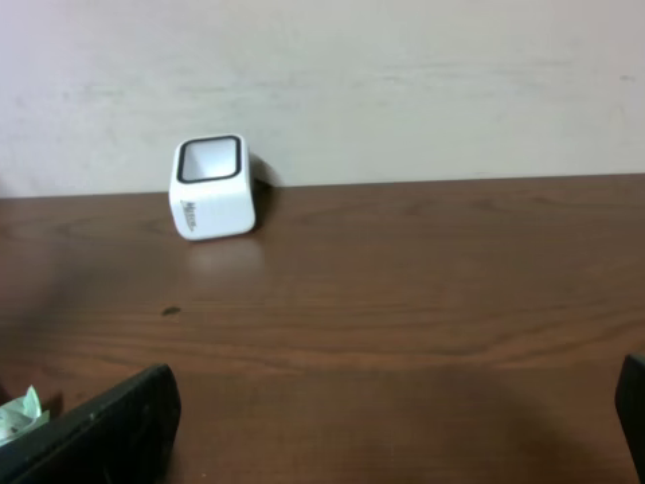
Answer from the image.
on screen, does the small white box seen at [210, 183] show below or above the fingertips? above
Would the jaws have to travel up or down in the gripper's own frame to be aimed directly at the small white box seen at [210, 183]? down
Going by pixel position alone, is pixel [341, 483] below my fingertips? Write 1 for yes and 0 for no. 1
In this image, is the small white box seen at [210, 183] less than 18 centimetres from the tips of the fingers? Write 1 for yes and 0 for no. 0
